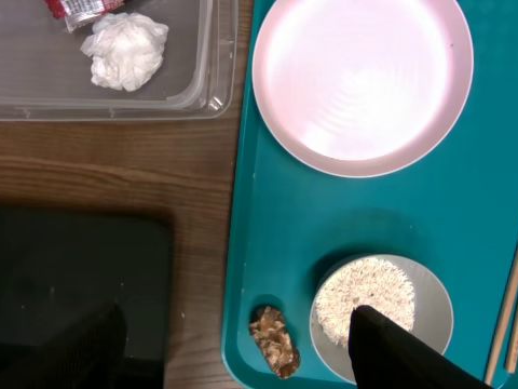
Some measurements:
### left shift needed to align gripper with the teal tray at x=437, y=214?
No.

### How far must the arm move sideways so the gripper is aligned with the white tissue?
Left by 9 cm.

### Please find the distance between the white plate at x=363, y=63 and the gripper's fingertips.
29 cm.

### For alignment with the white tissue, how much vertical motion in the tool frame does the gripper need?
Up by 6 cm.

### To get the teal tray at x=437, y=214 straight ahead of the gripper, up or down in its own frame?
Down.

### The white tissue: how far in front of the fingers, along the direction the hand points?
25 cm.

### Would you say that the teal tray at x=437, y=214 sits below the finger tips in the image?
No.

